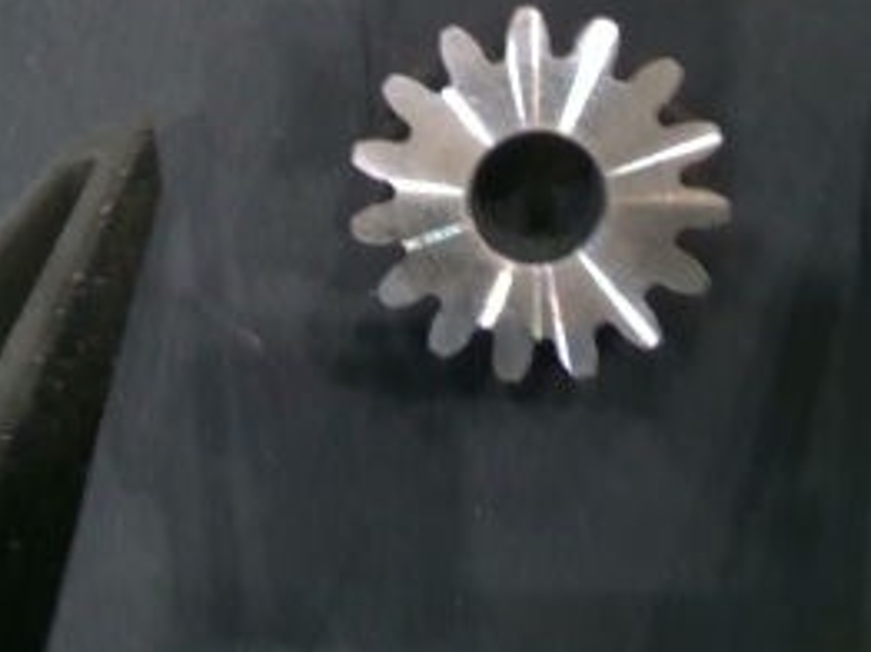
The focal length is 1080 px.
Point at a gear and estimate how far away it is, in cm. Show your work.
Position in the image: (540, 207)
Opposite edges: (540, 14), (540, 340)
Size in the image = 340 − 14 = 326 px
True size ≈ 3.7 cm
Depth = focal length × true size ÷ size in the image = 1080 × 3.7 ÷ 326 = 12.3 cm
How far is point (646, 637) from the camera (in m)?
0.153
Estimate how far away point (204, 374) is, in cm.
15.2
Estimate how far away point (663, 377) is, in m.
0.147
